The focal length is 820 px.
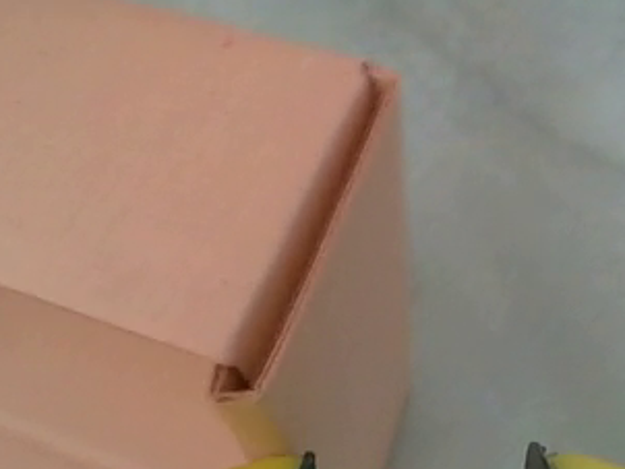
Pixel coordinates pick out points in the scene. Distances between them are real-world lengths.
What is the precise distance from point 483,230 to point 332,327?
0.108 meters

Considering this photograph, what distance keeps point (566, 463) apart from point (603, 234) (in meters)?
0.120

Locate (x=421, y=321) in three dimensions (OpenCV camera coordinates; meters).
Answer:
(0.025, 0.020, 0.188)

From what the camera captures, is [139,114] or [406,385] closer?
[139,114]

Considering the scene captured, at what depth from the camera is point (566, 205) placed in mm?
197

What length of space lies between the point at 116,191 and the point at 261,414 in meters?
0.027

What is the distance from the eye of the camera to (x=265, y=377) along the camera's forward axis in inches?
3.17

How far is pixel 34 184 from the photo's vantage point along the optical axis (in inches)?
3.47

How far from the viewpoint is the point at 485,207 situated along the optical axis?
0.200m

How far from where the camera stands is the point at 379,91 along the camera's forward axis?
0.307ft

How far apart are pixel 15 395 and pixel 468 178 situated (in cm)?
11.7

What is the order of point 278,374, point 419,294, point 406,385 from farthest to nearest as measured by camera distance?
point 419,294
point 406,385
point 278,374

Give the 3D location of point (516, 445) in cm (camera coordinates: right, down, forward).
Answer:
(4.3, 4.5, 17.1)

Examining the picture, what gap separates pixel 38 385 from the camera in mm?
192

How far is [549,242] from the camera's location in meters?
0.193

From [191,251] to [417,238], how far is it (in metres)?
0.122

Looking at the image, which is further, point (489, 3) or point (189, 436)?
point (489, 3)

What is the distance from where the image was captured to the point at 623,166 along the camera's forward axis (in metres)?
0.201

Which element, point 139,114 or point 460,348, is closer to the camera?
point 139,114

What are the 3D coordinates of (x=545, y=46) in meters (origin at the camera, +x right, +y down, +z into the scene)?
(0.066, -0.053, 0.223)

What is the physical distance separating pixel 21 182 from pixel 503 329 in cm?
12.4

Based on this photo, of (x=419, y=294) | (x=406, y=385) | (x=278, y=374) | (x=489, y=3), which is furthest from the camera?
(x=489, y=3)

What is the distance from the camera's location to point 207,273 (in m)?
0.081
